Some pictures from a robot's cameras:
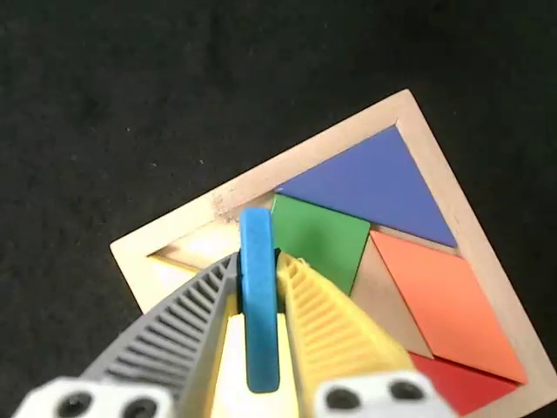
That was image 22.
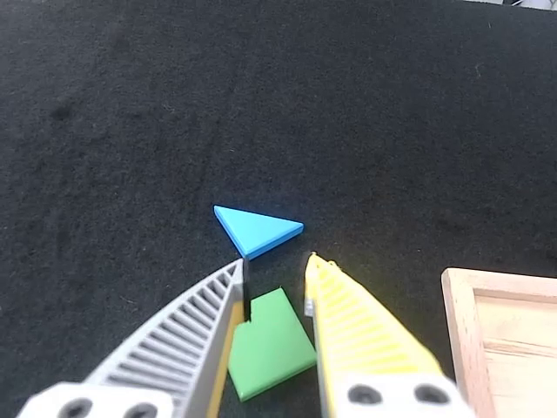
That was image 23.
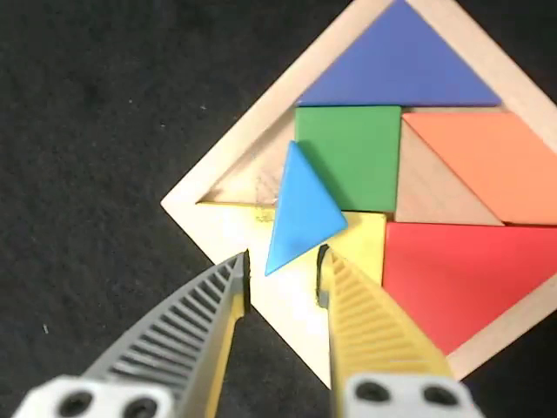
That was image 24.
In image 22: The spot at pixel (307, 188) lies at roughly 14.4 cm from the camera.
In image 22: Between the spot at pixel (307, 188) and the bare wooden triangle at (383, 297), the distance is 4.7 cm.
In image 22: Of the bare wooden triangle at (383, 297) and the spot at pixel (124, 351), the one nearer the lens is the spot at pixel (124, 351).
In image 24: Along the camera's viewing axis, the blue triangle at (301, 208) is 13.5 cm out.
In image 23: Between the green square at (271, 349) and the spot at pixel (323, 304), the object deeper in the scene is the green square at (271, 349).
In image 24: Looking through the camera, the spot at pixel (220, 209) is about 15.0 cm away.
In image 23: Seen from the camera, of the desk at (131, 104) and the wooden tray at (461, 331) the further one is the desk.
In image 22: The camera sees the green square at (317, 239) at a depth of 14.2 cm.
